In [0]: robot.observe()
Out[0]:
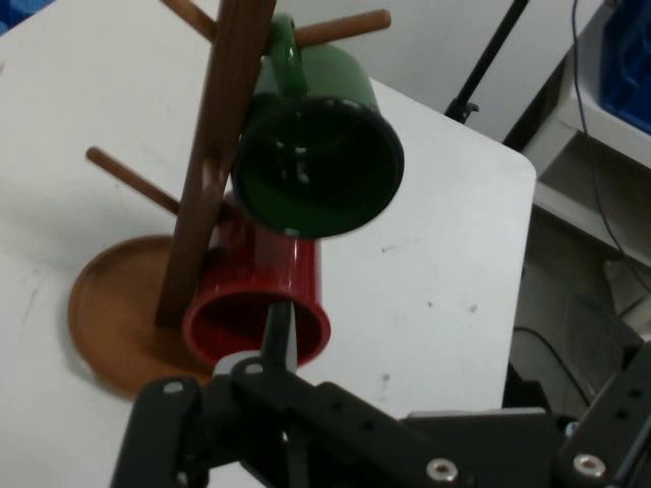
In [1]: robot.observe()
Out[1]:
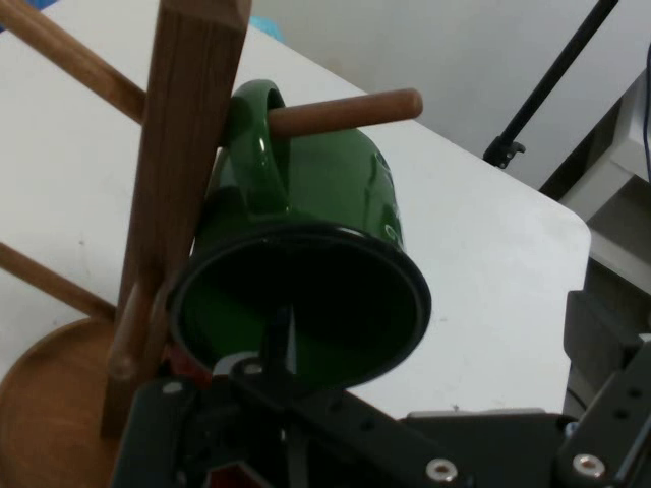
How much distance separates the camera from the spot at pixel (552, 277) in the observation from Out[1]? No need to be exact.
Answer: Approx. 0.60 m.
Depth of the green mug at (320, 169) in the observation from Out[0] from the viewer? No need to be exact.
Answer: Approx. 0.38 m.
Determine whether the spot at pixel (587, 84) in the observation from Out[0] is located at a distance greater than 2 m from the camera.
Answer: No.
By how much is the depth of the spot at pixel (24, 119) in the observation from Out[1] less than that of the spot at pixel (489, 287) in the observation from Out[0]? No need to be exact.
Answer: 0.12 m.
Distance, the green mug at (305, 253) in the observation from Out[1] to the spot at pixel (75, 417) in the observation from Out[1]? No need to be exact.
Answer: Approx. 0.20 m.
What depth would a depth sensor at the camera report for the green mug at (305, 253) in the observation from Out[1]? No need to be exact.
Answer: Approx. 0.28 m.
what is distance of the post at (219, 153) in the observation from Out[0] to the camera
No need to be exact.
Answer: Approx. 0.35 m.
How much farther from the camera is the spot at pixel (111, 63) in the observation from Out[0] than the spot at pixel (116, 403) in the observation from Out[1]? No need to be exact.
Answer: 0.31 m.
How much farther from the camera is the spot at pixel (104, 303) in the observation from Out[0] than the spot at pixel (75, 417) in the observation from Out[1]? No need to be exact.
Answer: 0.09 m.
